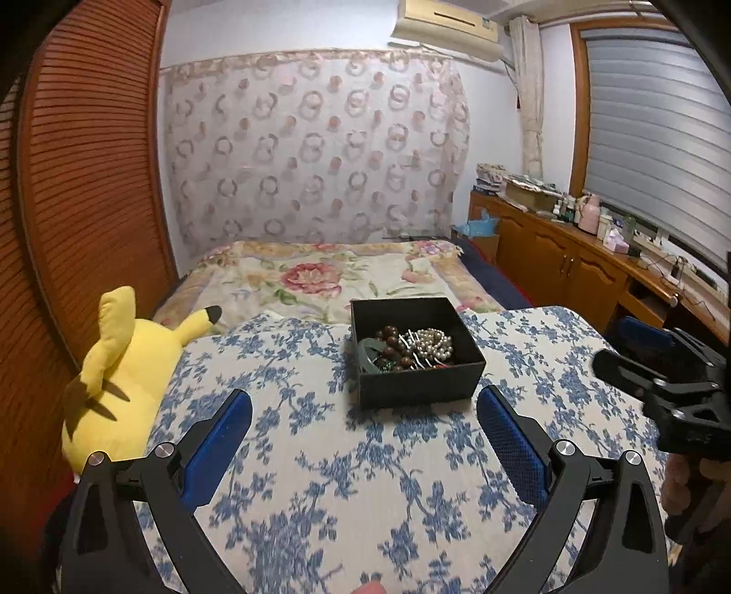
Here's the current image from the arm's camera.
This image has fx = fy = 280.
Depth estimate for the surface at (315, 115), please. A rough figure will do. Use a full sentence.
=> Looking through the camera, the surface at (315, 115) is about 1604 mm away.
Which sits closer to the camera, the blue floral cloth at (320, 484) or the black open box at (420, 379), in this frame? Use a full sentence.
=> The blue floral cloth at (320, 484) and the black open box at (420, 379) differ in depth, and the closer of them is the blue floral cloth.
between the floral cover at (320, 274) and the surface at (343, 110) which is further from camera
Use a full sentence.
=> Out of the floral cover at (320, 274) and the surface at (343, 110), the one further from the camera is the surface at (343, 110).
Find the depth of the cluttered wooden cabinet at (574, 262). A rough figure will do. Use a full sentence.
=> The distance from the camera to the cluttered wooden cabinet at (574, 262) is 1199 mm.
